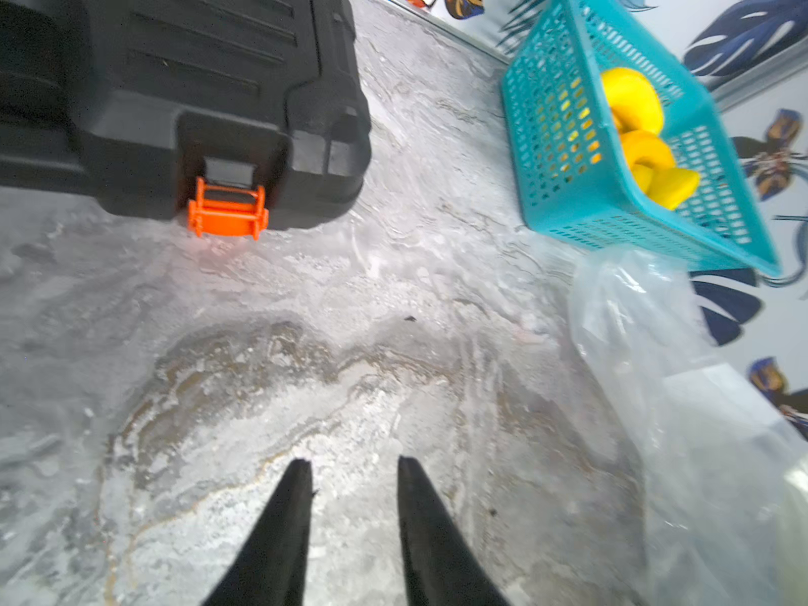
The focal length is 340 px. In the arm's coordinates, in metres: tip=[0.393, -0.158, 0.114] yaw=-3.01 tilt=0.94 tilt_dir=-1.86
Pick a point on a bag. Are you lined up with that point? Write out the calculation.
Bag: pixel (698, 419)
Going straight down, the gripper lands at: (263, 452)
Gap right in the picture ~ 0.309 m
Gap up in the picture ~ 0.013 m
Picture right, in the arm's axes = (cos(yaw), sin(yaw)) = (cos(-3.01), sin(-3.01)) = (-0.991, -0.131)
Picture up, in the arm's axes = (-sin(yaw), cos(yaw)) = (0.131, -0.991)
Move = gap right * picture right + gap up * picture up = 0.309 * (-0.991, -0.131) + 0.013 * (0.131, -0.991) = (-0.305, -0.053) m
New position = tip + move = (0.393, -0.158) + (-0.305, -0.053) = (0.088, -0.211) m
Length of the move = sqrt((-0.305)**2 + (-0.053)**2) = 0.310 m
Lined up (within 0.02 m)? 0.310 >= 0.02, so no
